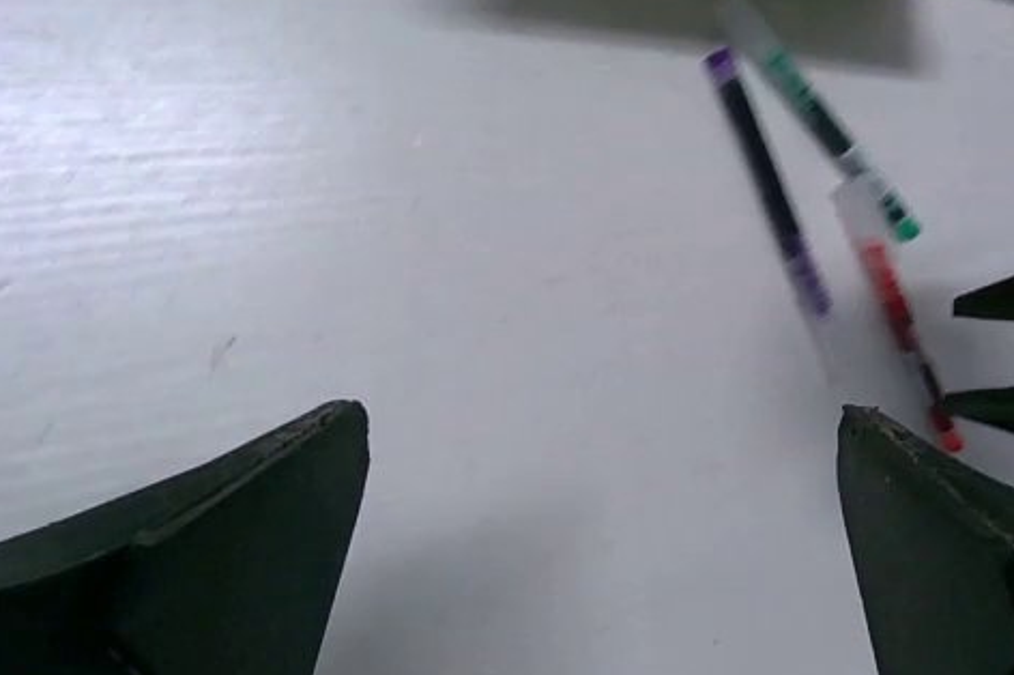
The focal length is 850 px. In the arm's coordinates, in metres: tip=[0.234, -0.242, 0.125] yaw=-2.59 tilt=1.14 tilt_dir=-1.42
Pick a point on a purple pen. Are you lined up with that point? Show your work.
Purple pen: at (772, 181)
Where the gripper would land if lowered straight down: (357, 420)
Error right in the picture ≈ 0.156 m
Error up in the picture ≈ 0.093 m
Picture right, in the arm's axes = (cos(yaw), sin(yaw)) = (cos(-2.59), sin(-2.59)) = (-0.852, -0.524)
Picture up, in the arm's axes = (-sin(yaw), cos(yaw)) = (0.524, -0.852)
Move = error right * picture right + error up * picture up = 0.156 * (-0.852, -0.524) + 0.093 * (0.524, -0.852) = (-0.084, -0.161) m
New position = tip + move = (0.234, -0.242) + (-0.084, -0.161) = (0.150, -0.403) m
Length of the move = sqrt((-0.084)^2 + (-0.161)^2) = 0.182 m
Lined up (within 0.02 m)? 0.182 >= 0.02, so no
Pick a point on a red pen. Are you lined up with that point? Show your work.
Red pen: at (903, 332)
Where the gripper would land if lowered straight down: (357, 420)
Error right in the picture ≈ 0.244 m
Error up in the picture ≈ 0.040 m
Picture right, in the arm's axes = (cos(yaw), sin(yaw)) = (cos(-2.59), sin(-2.59)) = (-0.852, -0.524)
Picture up, in the arm's axes = (-sin(yaw), cos(yaw)) = (0.524, -0.852)
Move = error right * picture right + error up * picture up = 0.244 * (-0.852, -0.524) + 0.040 * (0.524, -0.852) = (-0.187, -0.162) m
New position = tip + move = (0.234, -0.242) + (-0.187, -0.162) = (0.047, -0.404) m
Length of the move = sqrt((-0.187)^2 + (-0.162)^2) = 0.247 m
Lined up (within 0.02 m)? 0.247 >= 0.02, so no
